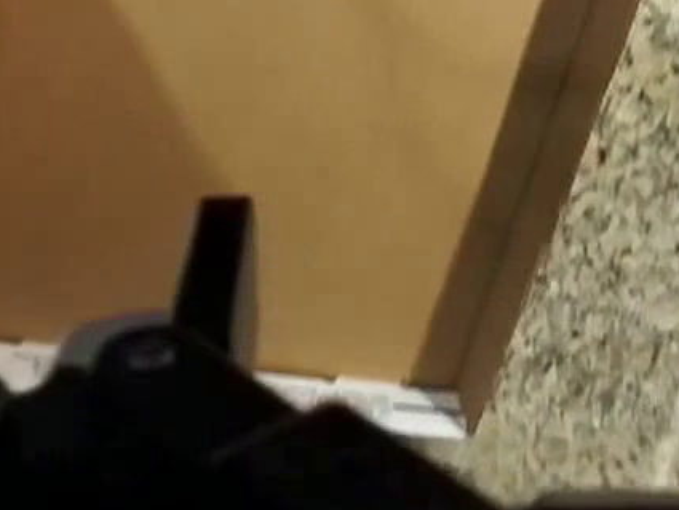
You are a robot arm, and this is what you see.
Let me know the depth of the shallow brown cardboard tray at pixel (307, 31). Roughly is fine. 61 centimetres
Let me know the depth of the spot at pixel (425, 160). Roughly is fine. 66 centimetres
What's the depth of the spot at pixel (320, 219) in this frame? Roughly is fine. 68 centimetres
Say how far the shallow brown cardboard tray at pixel (307, 31) is from the spot at pixel (675, 96). Roughly is fine. 22 centimetres
Report the depth value at the spot at pixel (411, 330). Roughly is fine. 73 centimetres
Tell me the distance from the viewpoint to the spot at pixel (675, 96). Roughly is fine. 66 centimetres
What's the depth to the spot at pixel (643, 251)? Roughly is fine. 72 centimetres
